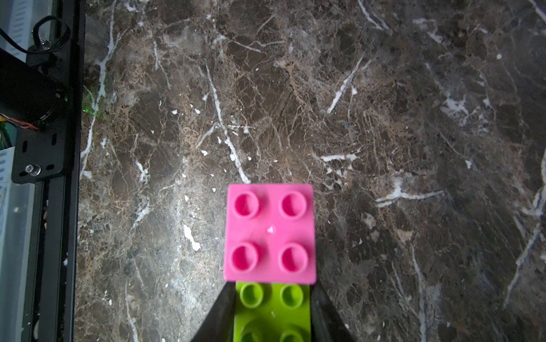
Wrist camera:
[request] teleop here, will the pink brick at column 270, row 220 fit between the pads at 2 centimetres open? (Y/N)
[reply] N
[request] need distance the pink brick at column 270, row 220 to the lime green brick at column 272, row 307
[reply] about 3.2 centimetres
